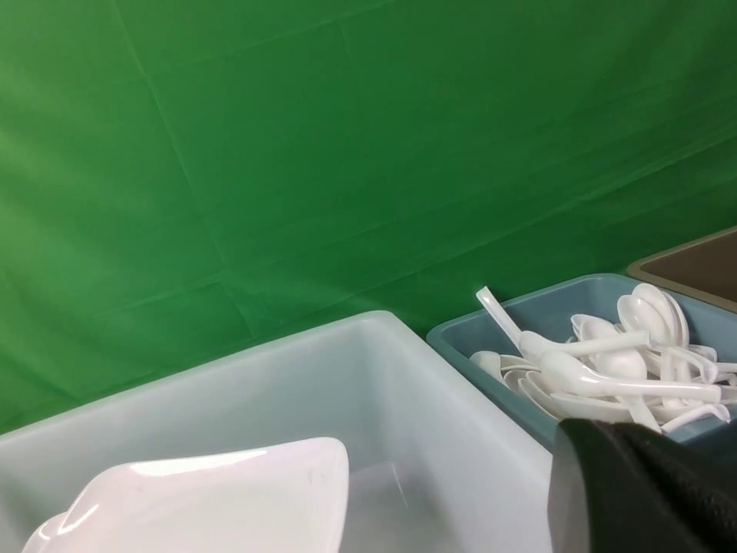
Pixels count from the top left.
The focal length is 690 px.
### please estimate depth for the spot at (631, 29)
0.744 m.

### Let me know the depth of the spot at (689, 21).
0.763 m.

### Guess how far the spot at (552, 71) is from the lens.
0.729 m.

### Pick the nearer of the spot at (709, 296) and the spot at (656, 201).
The spot at (709, 296).

